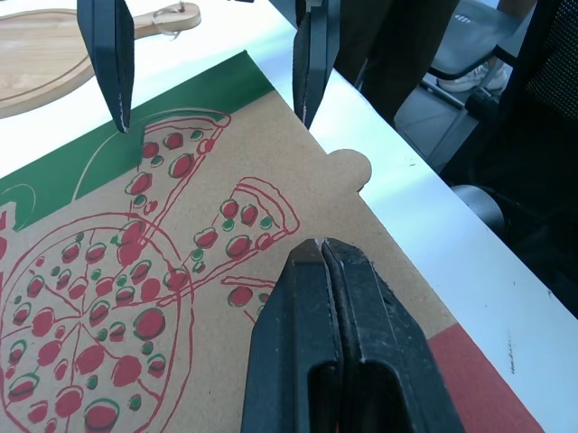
Along the camera's depth axis, how much farther is the point at (69, 107) than the point at (68, 286)? Report lengths in inches. No need to be exact. -> 7
How far is the point at (263, 282) from where the picture was taken? Report lengths in inches. No need to be exact. -> 4
Who's farther from the camera here, the point at (225, 397) or the point at (496, 328)? -> point at (496, 328)
How far back from the lens is the point at (67, 269)? Report lengths in inches. No need to be exact. -> 5
the point at (278, 101) further than 10 in from cam
Return a boolean. -> false
